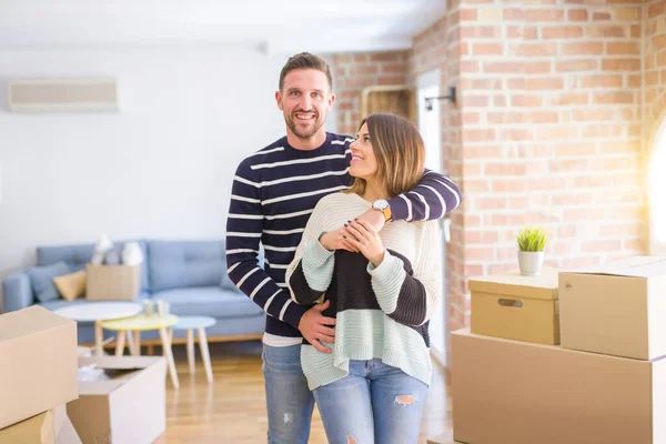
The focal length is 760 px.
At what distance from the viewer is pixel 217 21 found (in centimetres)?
502

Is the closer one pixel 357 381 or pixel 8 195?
pixel 357 381

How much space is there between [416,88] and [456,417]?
3673 millimetres

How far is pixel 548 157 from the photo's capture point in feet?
13.3

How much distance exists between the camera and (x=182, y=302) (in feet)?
17.6

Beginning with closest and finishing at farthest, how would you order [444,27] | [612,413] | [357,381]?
[357,381]
[612,413]
[444,27]

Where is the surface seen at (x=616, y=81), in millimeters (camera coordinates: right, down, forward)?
(1509, -747, 4043)

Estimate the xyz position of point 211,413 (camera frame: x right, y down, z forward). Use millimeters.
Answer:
(-673, 1060, 4207)

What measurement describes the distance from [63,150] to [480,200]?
3.64 m

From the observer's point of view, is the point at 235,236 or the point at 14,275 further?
the point at 14,275

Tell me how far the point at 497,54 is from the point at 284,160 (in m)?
2.34

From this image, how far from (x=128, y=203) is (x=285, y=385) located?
15.0 ft

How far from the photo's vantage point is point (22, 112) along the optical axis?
600cm

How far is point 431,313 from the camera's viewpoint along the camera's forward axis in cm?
175

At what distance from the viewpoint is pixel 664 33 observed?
3.79 m

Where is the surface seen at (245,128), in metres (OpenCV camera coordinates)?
(-0.71, -0.77, 6.23)

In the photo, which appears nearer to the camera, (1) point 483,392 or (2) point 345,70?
(1) point 483,392

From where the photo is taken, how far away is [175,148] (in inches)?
244

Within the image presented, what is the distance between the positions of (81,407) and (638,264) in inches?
86.6

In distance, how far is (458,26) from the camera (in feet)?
12.9

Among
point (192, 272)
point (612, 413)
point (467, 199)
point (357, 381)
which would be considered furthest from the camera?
point (192, 272)

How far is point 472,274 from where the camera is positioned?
13.3 feet

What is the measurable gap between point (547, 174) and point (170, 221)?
329cm
